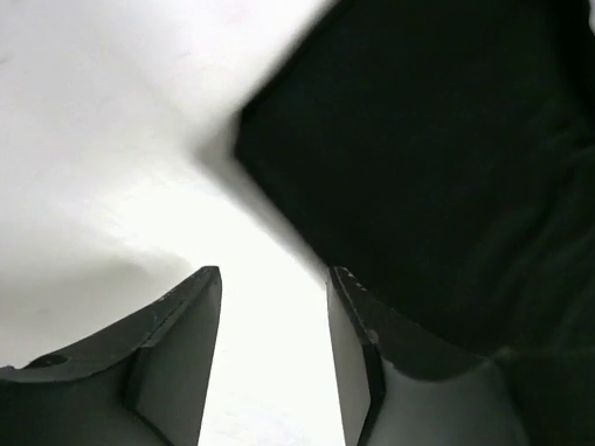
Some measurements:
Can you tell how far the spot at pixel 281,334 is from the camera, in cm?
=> The depth is 22.0 centimeters.
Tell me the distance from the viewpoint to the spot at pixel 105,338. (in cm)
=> Around 8.7 centimeters.
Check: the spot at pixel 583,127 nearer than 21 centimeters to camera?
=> no
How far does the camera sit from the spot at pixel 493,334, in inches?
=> Its depth is about 12.5 inches.
